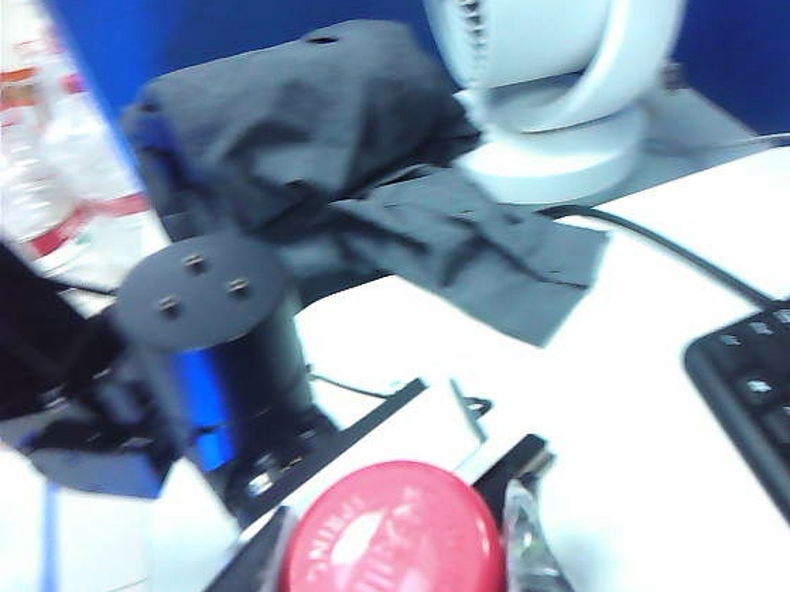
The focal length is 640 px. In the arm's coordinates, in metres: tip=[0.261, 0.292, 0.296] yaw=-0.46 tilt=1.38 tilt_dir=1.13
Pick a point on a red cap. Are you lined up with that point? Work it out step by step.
Red cap: pixel (393, 529)
Where the gripper would land, going straight down: (400, 515)
Offset right in the image ≈ 0.000 m
Offset up in the image ≈ -0.002 m
Image right, in the arm's axes = (cos(yaw), sin(yaw)) = (cos(-0.46), sin(-0.46)) = (0.896, -0.444)
Image up, in the arm's axes = (-sin(yaw), cos(yaw)) = (0.444, 0.896)
Move = offset right × image right + offset up × image up = 0.000 × (0.896, -0.444) + (-0.002) × (0.444, 0.896) = (-0.001, -0.002) m
Target = tip + move = (0.261, 0.292) + (-0.001, -0.002) = (0.260, 0.290) m
Distance to move = √((-0.001)² + (-0.002)²) = 0.002 m
Lined up (within 0.02 m)? 0.002 < 0.02, so yes
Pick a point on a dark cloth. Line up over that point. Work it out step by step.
Dark cloth: pixel (313, 126)
Where the gripper would land, going straight down: (400, 515)
Offset right in the image ≈ -0.115 m
Offset up in the image ≈ 0.353 m
Image right, in the arm's axes = (cos(yaw), sin(yaw)) = (cos(-0.46), sin(-0.46)) = (0.896, -0.444)
Image up, in the arm's axes = (-sin(yaw), cos(yaw)) = (0.444, 0.896)
Move = offset right × image right + offset up × image up = -0.115 × (0.896, -0.444) + 0.353 × (0.444, 0.896) = (0.054, 0.367) m
Target = tip + move = (0.261, 0.292) + (0.054, 0.367) = (0.315, 0.659) m
Distance to move = √(0.054² + 0.367²) = 0.371 m
Already lined up (within 0.02 m)? 0.371 ≥ 0.02, so no
